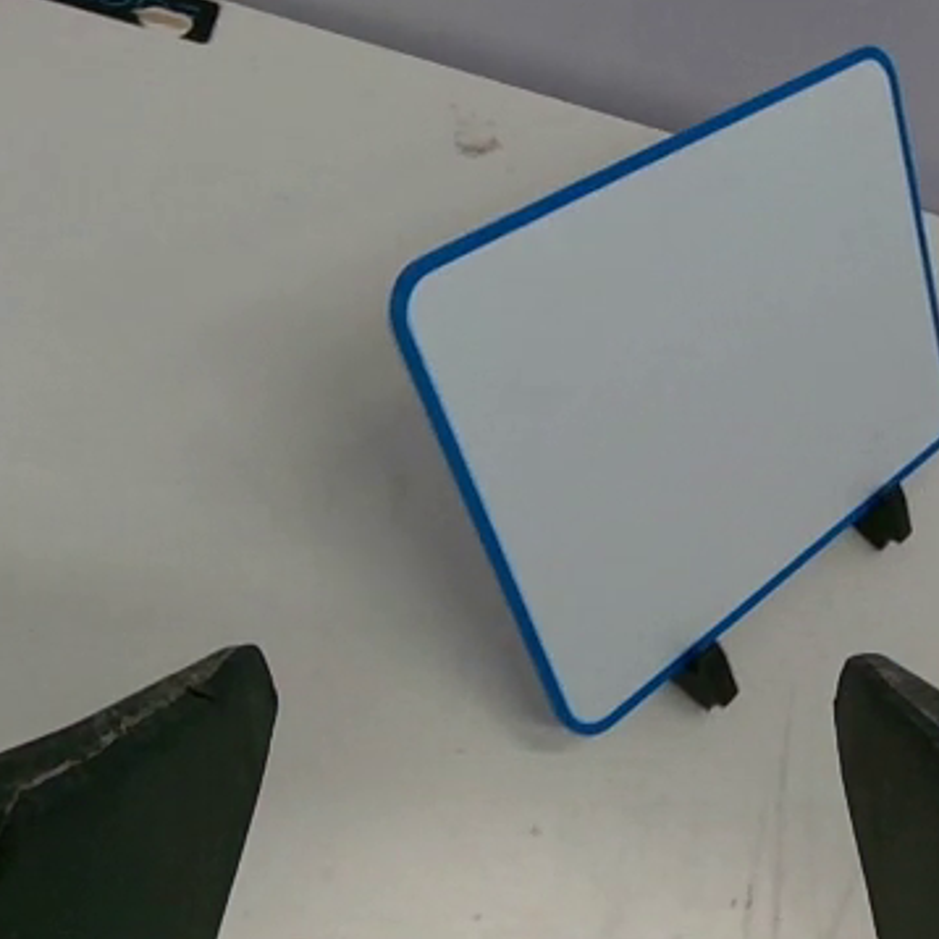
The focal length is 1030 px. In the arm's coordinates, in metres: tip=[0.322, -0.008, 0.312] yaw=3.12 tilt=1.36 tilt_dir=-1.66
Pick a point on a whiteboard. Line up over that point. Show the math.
Whiteboard: at (672, 379)
Spot straight below the gripper: (344, 926)
Error right in the image ≈ 0.104 m
Error up in the image ≈ 0.215 m
Image right, in the arm's axes = (cos(yaw), sin(yaw)) = (cos(3.12), sin(3.12)) = (-1.000, 0.022)
Image up, in the arm's axes = (-sin(yaw), cos(yaw)) = (-0.022, -1.000)
Move = error right × image right + error up × image up = 0.104 × (-1.000, 0.022) + 0.215 × (-0.022, -1.000) = (-0.109, -0.213) m
Goal = tip + move = (0.322, -0.008) + (-0.109, -0.213) = (0.213, -0.221) m
Distance to move = √((-0.109)² + (-0.213)²) = 0.239 m
Lined up to begin with (within 0.02 m)? 0.239 ≥ 0.02, so no
